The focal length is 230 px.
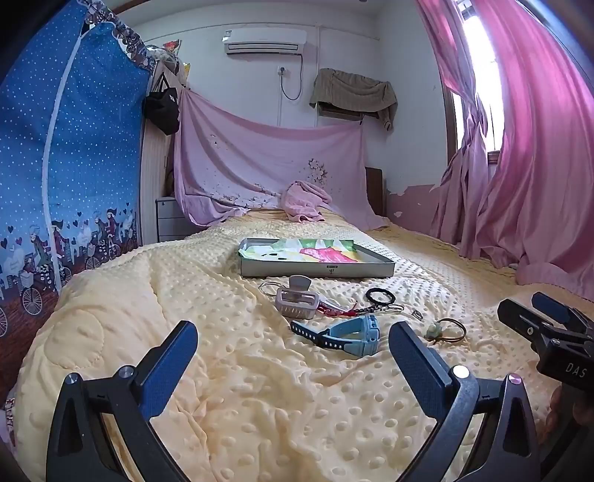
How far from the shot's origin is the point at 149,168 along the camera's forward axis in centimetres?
125.9

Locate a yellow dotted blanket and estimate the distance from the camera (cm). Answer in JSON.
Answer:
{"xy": [259, 389], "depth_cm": 18.9}

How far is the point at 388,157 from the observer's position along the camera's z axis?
191.2 centimetres

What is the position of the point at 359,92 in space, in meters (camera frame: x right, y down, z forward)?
(0.612, -1.546, 1.652)

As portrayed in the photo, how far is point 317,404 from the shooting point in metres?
0.17

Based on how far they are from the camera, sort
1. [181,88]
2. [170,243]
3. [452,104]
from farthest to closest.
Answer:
[181,88] > [452,104] > [170,243]

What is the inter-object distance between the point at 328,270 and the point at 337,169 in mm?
1689

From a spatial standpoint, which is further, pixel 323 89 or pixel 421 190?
pixel 323 89

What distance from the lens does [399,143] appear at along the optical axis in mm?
1704

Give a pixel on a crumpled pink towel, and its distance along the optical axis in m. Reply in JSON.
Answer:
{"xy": [304, 202], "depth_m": 1.488}

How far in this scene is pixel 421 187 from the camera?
58.23 inches

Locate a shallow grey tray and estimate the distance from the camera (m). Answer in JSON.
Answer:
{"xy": [316, 270], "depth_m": 0.454}

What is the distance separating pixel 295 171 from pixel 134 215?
4.317 feet

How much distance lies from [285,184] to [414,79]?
148.1cm

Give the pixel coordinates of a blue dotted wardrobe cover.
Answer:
(74, 167)

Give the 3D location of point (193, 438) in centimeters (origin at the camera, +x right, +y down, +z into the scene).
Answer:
(-7.7, 13.9, 12.3)

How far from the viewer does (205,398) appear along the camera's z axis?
0.17 metres

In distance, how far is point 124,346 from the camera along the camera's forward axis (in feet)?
0.35

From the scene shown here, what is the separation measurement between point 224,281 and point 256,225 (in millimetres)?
790

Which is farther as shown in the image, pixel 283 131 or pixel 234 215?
pixel 283 131

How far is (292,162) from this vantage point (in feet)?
6.04

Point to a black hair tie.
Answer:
(380, 295)

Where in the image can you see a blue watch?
(345, 333)
